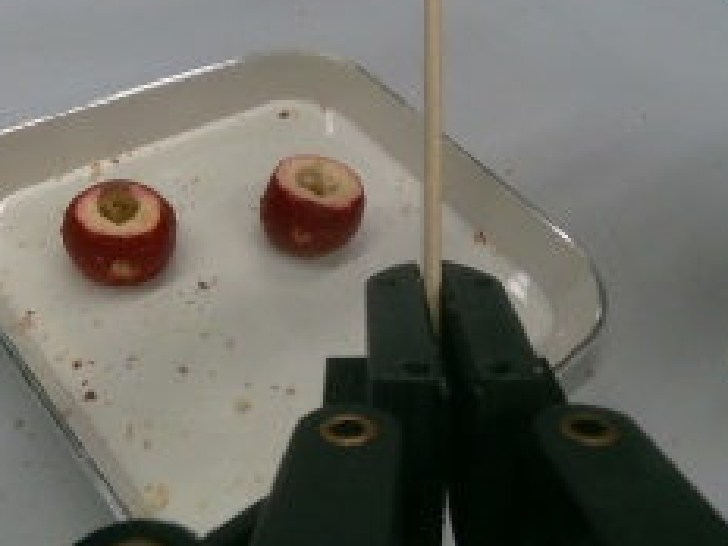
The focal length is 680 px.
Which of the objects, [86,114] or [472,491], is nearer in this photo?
[472,491]

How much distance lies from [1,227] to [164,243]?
0.050 metres

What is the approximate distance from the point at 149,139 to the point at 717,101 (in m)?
0.268

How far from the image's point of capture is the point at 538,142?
278 mm

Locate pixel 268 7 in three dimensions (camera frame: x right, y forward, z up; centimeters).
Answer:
(-4.2, 30.1, 11.7)

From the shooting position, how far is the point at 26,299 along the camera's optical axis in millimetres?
177

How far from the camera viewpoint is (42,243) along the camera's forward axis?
189 millimetres

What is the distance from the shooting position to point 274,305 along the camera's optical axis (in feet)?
0.630

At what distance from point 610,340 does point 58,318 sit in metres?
0.162

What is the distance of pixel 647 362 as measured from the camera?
0.696ft

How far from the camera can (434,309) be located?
0.089 metres

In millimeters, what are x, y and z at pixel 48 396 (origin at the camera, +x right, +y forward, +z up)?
(-67, 143, -26)

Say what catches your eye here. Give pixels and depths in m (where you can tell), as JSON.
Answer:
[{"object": "white tray", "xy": [7, 155], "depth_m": 0.194}, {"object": "thin wooden skewer", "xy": [434, 95]}]

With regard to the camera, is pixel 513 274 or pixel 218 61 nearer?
pixel 513 274

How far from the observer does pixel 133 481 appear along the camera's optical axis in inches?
5.97

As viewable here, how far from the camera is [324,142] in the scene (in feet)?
0.799

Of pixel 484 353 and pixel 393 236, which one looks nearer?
pixel 484 353

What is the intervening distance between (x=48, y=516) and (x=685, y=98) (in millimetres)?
318
